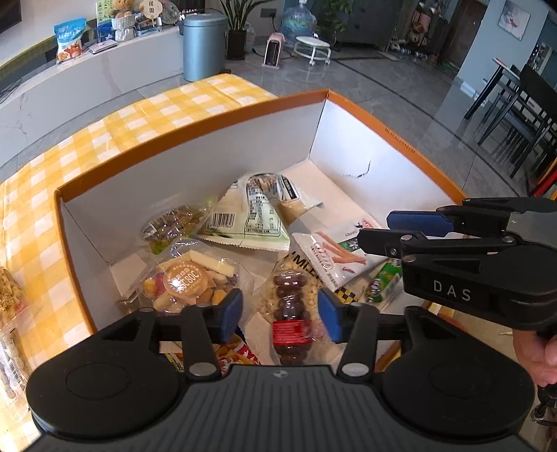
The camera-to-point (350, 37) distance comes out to 6 feet.
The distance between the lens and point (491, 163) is 5 feet.
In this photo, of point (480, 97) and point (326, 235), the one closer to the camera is point (326, 235).
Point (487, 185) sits 4 feet from the camera.
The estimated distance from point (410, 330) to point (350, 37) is 9 feet.
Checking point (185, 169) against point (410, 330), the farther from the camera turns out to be point (185, 169).
